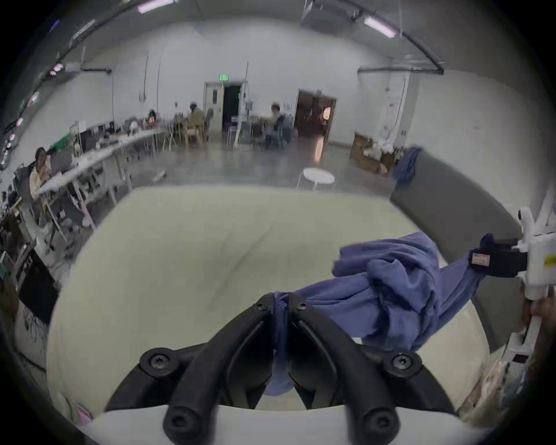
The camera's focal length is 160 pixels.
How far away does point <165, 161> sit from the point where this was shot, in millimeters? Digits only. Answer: 2717
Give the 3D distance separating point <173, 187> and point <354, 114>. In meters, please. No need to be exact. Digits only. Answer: 7.71
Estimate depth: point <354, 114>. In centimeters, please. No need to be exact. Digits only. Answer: 568
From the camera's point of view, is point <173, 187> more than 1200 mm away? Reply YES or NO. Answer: NO
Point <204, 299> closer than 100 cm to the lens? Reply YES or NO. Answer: YES
